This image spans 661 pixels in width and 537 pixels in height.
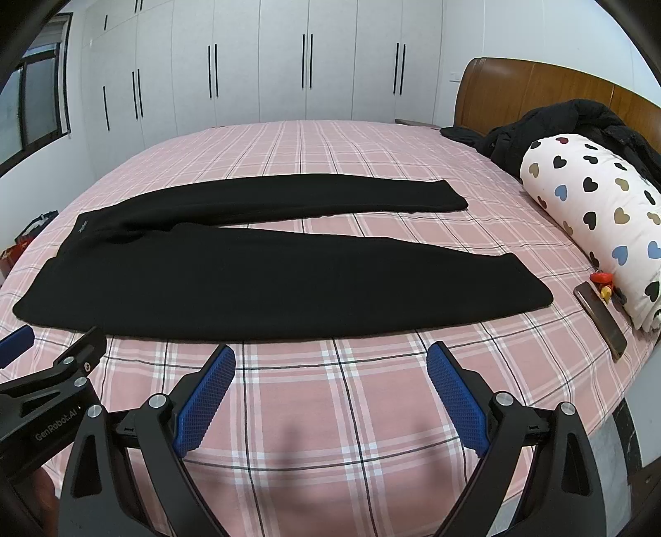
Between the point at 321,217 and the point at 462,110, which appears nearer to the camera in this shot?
the point at 321,217

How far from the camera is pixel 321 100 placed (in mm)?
1861

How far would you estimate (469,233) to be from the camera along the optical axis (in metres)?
0.381

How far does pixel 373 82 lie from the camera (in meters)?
1.792

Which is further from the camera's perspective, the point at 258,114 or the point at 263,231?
the point at 258,114

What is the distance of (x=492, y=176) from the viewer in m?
0.682

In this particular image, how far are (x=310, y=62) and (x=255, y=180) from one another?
200.5cm

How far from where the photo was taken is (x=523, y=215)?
0.486 meters

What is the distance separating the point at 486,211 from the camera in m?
0.463

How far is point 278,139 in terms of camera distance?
80.2cm

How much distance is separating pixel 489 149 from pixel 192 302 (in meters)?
1.145

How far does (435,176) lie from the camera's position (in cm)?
58.3

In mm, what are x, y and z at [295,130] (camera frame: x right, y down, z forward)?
(-156, -627, 948)

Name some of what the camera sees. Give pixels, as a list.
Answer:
- wooden headboard (537, 87)
- phone (599, 318)
- dark jacket (558, 124)
- heart-print bolster pillow (587, 215)

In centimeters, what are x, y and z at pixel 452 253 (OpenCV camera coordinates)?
(16.2, -3.4, 32.0)

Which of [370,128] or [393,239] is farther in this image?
[370,128]

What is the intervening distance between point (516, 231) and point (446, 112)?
85.26 inches

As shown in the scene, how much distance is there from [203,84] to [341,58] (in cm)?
122.6
